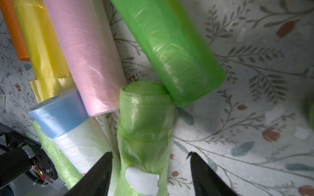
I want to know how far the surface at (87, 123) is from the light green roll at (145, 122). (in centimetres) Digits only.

6.6

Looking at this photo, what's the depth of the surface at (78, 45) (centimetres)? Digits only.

9.3

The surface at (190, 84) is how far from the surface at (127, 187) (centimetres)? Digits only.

10.5

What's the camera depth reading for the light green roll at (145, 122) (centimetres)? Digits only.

8.7

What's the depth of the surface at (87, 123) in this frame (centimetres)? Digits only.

11.3

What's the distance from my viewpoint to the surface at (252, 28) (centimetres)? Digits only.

8.6

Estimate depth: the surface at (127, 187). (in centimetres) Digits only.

10.5

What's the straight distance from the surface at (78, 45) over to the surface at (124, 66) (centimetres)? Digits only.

5.1

